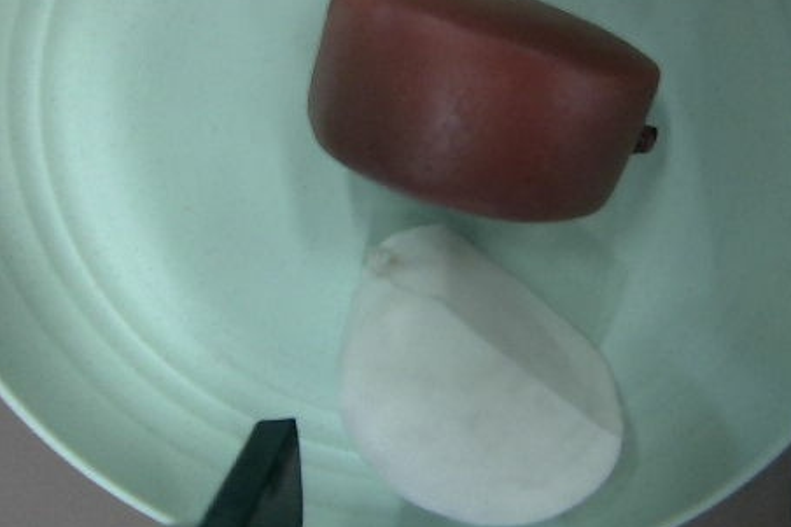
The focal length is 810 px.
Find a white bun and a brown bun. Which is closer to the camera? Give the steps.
White bun: pixel (478, 408), depth ≈ 16.5 cm
Brown bun: pixel (475, 91), depth ≈ 12.9 cm
Compare the depths: 12.9 < 16.5
Closer to the camera: brown bun
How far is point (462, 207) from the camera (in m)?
0.138
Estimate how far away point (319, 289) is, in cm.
18.8
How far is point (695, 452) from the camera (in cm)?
18.0
